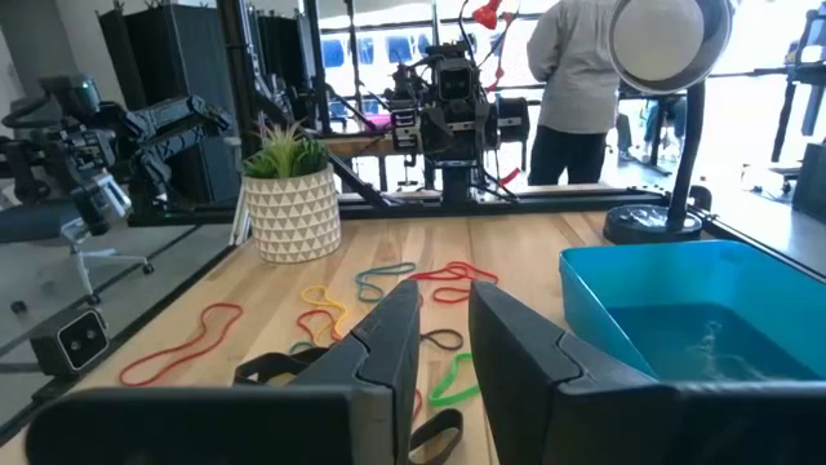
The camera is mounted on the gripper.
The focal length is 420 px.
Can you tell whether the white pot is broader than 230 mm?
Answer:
no
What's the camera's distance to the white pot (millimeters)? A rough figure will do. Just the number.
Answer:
575
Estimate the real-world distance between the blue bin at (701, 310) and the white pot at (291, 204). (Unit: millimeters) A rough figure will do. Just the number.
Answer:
497
